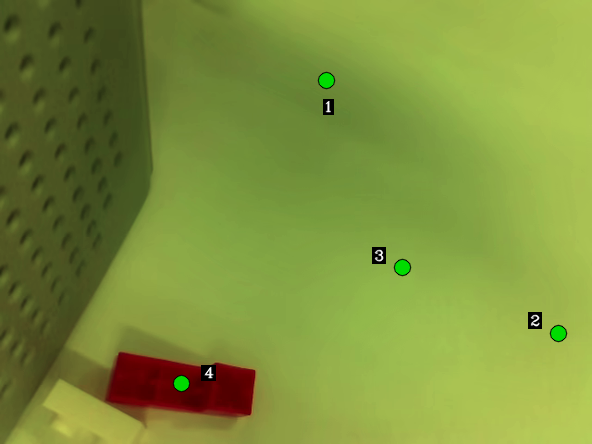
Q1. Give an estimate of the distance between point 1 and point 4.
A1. Approx. 15.8 centimetres.

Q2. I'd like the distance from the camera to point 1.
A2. Approx. 27.4 centimetres.

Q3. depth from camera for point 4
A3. Approx. 19.4 centimetres.

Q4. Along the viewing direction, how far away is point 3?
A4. Approx. 23.4 centimetres.

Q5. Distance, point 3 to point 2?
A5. Approx. 6.7 centimetres.

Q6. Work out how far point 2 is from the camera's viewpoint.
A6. Approx. 23.0 centimetres.

